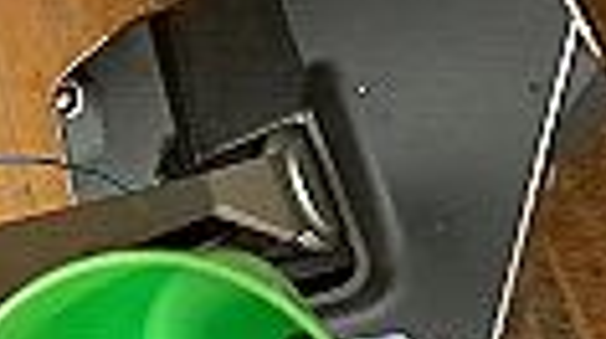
d(the spot at pixel [17, 285], the spot at pixel [2, 321]) (metres) = 0.065
the spot at pixel [233, 269] vs the spot at pixel [300, 156] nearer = spot at pixel [233, 269]
range to the spot at pixel [17, 285] (metres) = 0.182
distance the spot at pixel [146, 161] to the spot at pixel [233, 141] (metres) = 0.141
measured distance the spot at pixel [392, 259] to the spot at pixel [300, 156] (metres) = 0.127
camera depth of the spot at pixel [233, 141] (metres) = 0.533
farthest of the spot at pixel [392, 259] and the spot at pixel [2, 321] = spot at pixel [392, 259]
camera depth of the spot at pixel [146, 161] (metres) = 0.594
